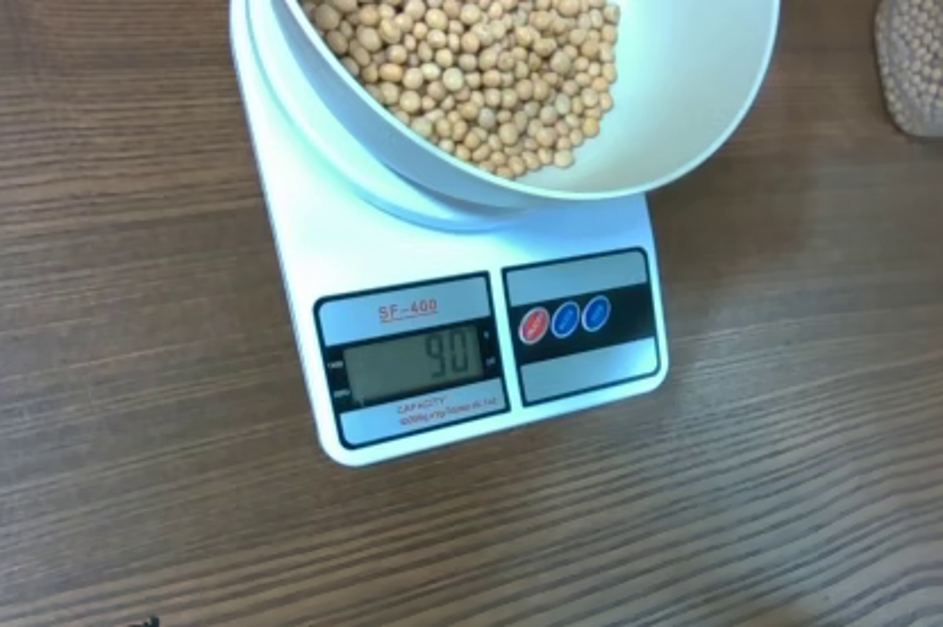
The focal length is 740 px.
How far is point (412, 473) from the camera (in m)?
0.29
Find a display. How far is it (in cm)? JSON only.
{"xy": [423, 362], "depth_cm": 27.5}
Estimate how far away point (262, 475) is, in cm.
26.8
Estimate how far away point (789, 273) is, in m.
0.37
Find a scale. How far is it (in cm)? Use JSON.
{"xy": [478, 310], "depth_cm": 28.2}
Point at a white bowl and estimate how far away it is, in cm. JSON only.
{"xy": [696, 44], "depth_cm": 26.0}
